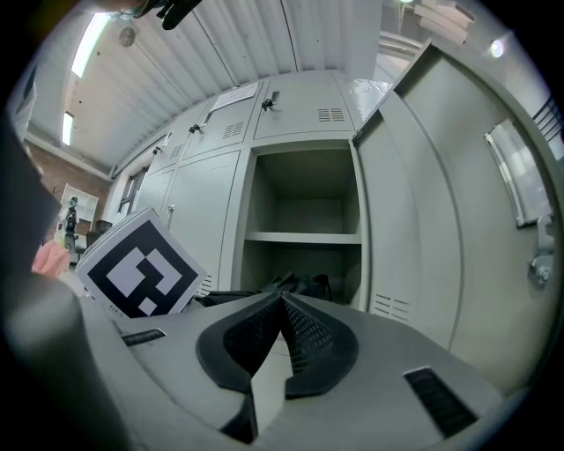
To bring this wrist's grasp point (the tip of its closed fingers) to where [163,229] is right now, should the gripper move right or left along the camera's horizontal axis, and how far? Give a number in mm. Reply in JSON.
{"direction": "left", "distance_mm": 69}

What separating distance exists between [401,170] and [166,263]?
0.877ft

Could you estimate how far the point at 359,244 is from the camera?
0.861 ft

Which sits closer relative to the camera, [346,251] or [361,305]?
[361,305]

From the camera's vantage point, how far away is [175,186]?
35.0 cm

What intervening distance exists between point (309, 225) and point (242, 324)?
0.596 m

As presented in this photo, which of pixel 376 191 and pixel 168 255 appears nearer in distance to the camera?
pixel 168 255

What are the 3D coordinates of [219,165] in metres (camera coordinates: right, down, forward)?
(-0.166, -0.157, 0.318)

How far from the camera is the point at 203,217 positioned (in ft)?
0.951

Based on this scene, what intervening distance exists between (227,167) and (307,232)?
1.486ft

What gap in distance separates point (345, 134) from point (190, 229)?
0.435 metres

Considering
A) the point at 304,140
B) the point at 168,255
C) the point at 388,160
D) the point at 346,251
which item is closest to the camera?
the point at 168,255

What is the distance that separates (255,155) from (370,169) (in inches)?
10.54

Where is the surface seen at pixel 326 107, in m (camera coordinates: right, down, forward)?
(0.123, -0.325, 0.291)

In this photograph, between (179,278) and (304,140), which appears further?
(304,140)

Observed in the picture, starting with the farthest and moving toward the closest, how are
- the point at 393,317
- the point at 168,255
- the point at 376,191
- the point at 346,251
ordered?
the point at 346,251 → the point at 376,191 → the point at 393,317 → the point at 168,255

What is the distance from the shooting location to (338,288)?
0.535m

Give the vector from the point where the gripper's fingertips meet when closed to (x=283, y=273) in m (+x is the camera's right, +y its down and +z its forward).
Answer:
(0.011, 0.183, 0.509)

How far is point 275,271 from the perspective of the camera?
0.625 m

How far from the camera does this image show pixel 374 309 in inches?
6.46

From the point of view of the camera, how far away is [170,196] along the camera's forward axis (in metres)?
0.345

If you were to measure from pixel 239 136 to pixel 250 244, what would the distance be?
31.0 centimetres

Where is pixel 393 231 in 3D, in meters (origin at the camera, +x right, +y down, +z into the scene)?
(0.156, 0.010, 0.156)

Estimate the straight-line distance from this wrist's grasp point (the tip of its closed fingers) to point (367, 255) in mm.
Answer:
174

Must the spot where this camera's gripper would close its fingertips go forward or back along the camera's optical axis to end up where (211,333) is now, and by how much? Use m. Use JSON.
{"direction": "back", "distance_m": 0.059}

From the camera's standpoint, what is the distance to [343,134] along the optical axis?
0.850 ft

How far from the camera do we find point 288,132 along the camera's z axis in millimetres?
293
